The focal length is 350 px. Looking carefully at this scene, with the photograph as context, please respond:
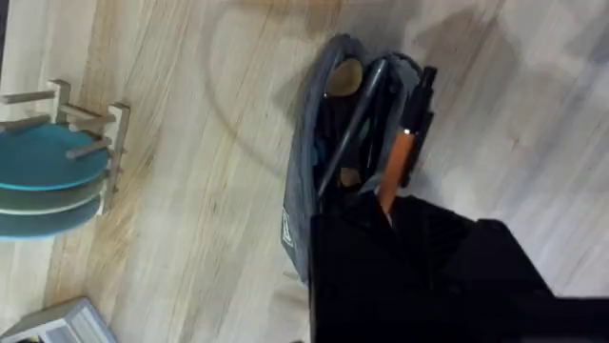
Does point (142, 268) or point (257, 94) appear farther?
point (142, 268)

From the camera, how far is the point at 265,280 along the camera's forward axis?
1.363 feet

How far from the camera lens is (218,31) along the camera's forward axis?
1.117ft

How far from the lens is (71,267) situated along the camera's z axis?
0.433 meters

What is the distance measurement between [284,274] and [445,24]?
31.4 cm

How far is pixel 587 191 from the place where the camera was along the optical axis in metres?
0.356

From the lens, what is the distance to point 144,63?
13.97 inches

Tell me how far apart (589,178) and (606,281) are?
0.409ft

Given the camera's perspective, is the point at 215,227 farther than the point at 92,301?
No

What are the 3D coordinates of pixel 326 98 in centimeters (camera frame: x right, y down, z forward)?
(2.3, -6.9, 31.4)

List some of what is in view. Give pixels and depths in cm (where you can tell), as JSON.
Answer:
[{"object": "bag", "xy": [304, 181]}, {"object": "dark grey pen", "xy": [354, 120], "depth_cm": 31.2}, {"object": "orange pen", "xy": [398, 156]}]

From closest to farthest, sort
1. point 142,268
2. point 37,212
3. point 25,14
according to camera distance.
point 37,212 < point 25,14 < point 142,268

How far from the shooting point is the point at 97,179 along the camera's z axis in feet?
1.095

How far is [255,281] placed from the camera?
0.417 meters

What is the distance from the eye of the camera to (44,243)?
0.426 meters

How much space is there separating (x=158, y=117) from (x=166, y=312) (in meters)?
0.246

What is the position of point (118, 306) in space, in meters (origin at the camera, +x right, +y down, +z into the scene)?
(-0.235, 0.168, 0.444)

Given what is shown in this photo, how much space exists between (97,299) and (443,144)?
1.503 feet
